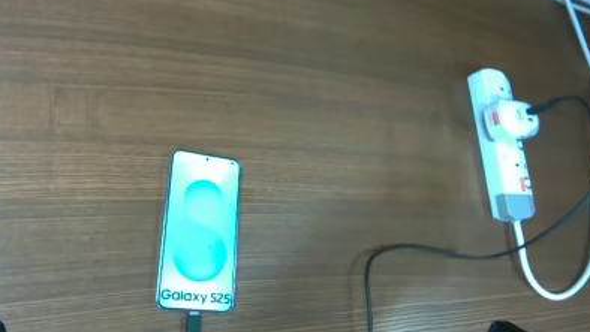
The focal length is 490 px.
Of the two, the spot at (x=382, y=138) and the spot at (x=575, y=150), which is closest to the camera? The spot at (x=382, y=138).
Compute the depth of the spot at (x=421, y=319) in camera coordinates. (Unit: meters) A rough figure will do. About 0.55 meters.
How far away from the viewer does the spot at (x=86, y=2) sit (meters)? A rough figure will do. About 0.45 meters.
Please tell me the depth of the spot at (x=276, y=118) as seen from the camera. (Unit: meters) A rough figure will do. About 0.52 meters.
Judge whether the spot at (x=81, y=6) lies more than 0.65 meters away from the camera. No.
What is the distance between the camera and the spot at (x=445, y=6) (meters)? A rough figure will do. About 0.71 meters.
